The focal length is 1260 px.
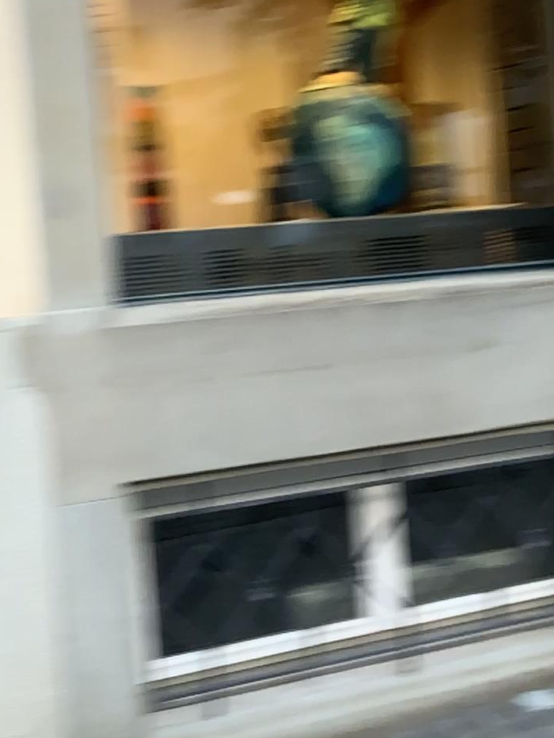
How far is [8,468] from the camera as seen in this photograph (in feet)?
9.43

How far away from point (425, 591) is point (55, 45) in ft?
5.57

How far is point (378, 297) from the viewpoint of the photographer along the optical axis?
3.14 meters

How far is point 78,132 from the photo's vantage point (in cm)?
288

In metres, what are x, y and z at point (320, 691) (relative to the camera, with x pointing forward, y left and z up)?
(3.21, -0.11, -0.80)

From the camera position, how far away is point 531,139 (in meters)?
3.73

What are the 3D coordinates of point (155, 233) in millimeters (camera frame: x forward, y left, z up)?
(3029, 293, 329)

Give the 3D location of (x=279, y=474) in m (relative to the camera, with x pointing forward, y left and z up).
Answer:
(3.08, -0.01, -0.25)

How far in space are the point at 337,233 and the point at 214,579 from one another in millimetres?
990

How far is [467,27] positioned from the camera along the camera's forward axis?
3.63 meters

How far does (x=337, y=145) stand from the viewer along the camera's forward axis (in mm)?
3440

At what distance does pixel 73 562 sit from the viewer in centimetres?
293

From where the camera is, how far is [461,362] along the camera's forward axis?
3197 millimetres

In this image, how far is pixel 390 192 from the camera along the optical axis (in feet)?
11.7
